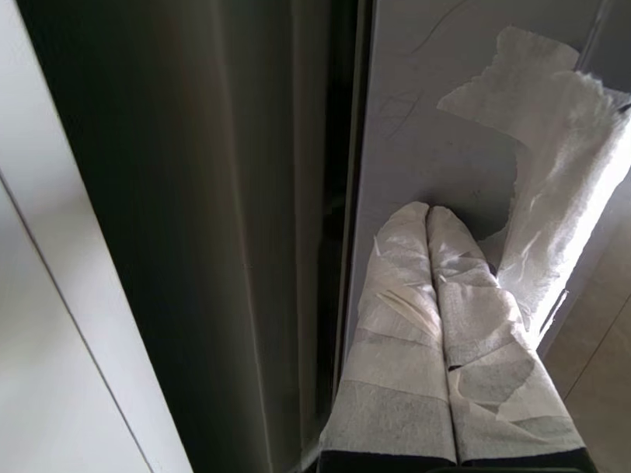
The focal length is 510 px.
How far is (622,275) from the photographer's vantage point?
150.0 cm

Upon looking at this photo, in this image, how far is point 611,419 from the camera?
3.835 ft

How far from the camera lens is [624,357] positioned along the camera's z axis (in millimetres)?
1286

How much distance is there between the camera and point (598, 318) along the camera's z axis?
54.84 inches
